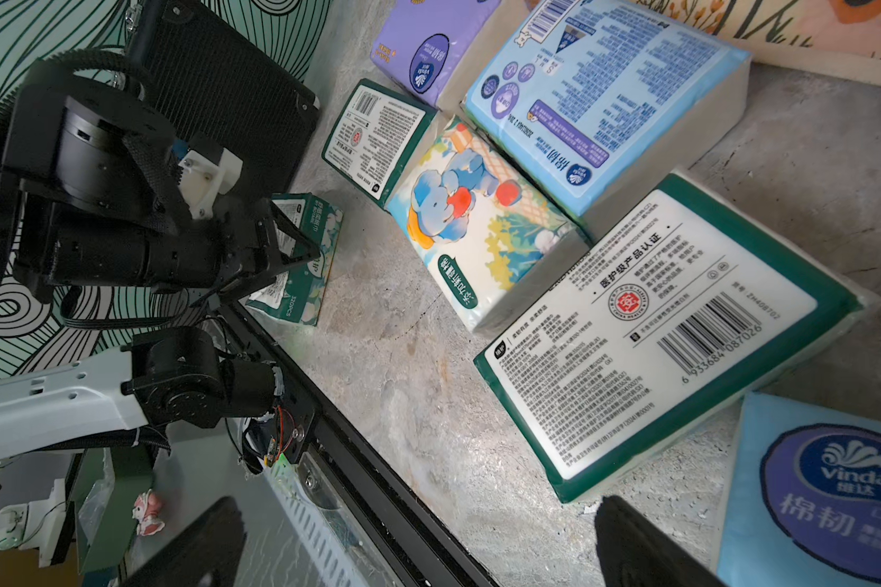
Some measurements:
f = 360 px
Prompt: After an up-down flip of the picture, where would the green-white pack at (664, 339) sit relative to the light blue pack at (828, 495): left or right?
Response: left

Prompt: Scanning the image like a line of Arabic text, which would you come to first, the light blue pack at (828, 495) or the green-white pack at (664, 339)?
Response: the light blue pack

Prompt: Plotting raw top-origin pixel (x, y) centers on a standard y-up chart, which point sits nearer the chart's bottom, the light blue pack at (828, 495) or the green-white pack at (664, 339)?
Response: the green-white pack

